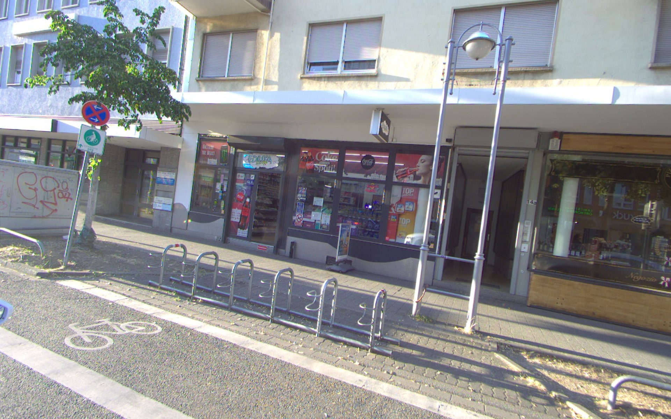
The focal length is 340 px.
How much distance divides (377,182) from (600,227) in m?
12.4

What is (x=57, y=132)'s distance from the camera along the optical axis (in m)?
11.6

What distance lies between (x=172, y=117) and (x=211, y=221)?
4901 mm

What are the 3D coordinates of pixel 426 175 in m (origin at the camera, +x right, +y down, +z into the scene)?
(2.17, -1.02, 8.36)

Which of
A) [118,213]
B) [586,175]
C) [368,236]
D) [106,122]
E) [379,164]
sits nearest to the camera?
[106,122]

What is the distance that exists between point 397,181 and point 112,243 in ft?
23.8

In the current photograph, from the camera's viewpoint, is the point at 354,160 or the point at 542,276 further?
the point at 354,160

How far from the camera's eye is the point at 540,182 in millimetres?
7445

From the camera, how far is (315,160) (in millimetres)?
9567

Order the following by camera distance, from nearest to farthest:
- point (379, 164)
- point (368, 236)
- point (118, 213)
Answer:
point (379, 164)
point (368, 236)
point (118, 213)

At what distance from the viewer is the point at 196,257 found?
8.16m

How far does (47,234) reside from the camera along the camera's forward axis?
27.7ft

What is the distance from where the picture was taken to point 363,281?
7.94m

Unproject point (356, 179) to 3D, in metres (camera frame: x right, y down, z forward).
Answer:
(0.52, -1.00, 9.06)

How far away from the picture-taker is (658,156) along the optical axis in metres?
6.63

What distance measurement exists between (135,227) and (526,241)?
11.8m

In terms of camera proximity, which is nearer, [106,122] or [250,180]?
[106,122]

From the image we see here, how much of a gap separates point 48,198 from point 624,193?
13.2 metres

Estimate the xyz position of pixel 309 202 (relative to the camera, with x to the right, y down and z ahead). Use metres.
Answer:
(-0.90, -0.52, 11.34)

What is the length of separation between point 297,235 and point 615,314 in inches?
290

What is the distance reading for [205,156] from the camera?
11.2 m

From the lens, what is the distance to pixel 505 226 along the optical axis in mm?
11014

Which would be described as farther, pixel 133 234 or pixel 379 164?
pixel 133 234
